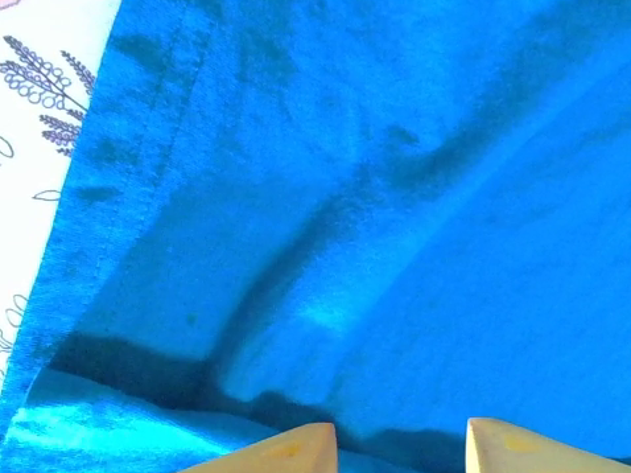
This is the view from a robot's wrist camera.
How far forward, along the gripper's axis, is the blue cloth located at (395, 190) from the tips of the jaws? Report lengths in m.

0.082 metres

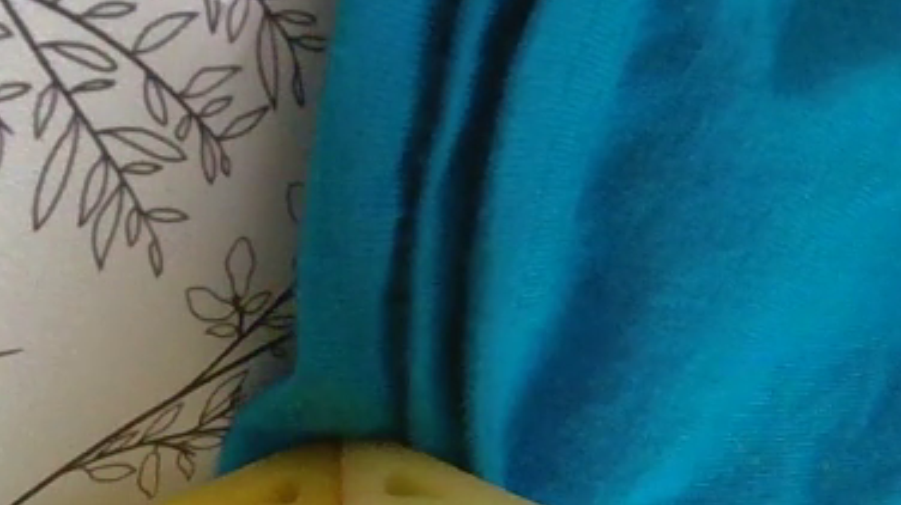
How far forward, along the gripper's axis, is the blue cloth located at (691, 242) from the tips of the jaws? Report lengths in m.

0.011 metres

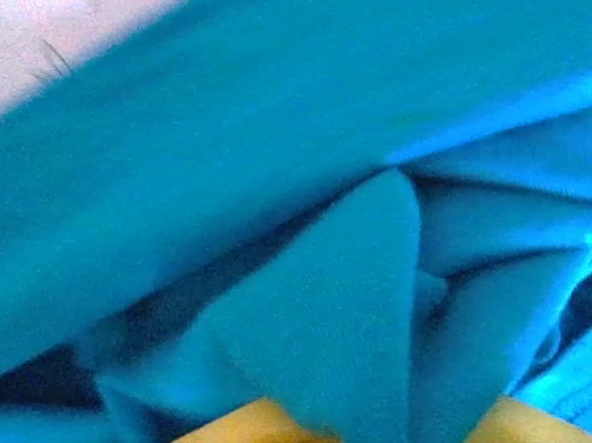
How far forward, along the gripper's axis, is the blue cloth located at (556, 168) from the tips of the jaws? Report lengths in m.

0.039 metres

